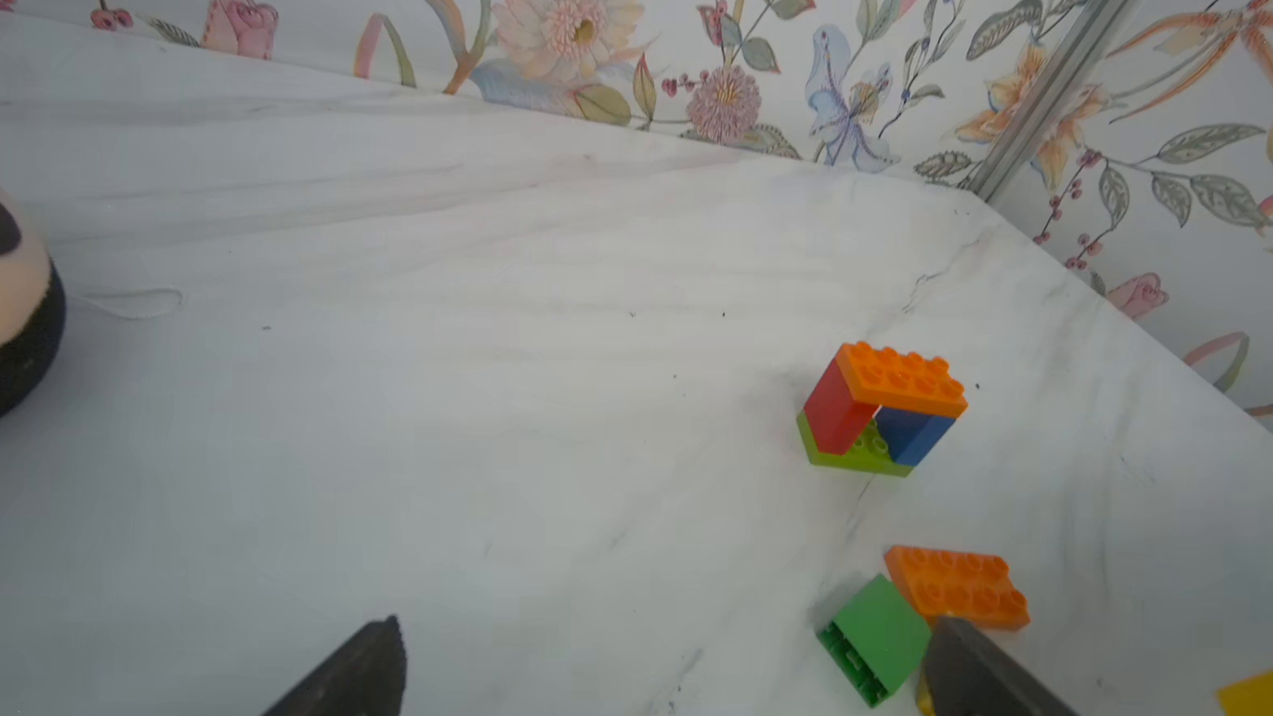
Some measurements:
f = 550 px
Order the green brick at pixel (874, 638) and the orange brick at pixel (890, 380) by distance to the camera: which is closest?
I'd say the green brick.
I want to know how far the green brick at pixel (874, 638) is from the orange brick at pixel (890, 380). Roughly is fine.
My estimate is 11 cm.
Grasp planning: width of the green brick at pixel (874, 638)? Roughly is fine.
Roughly 4 cm.
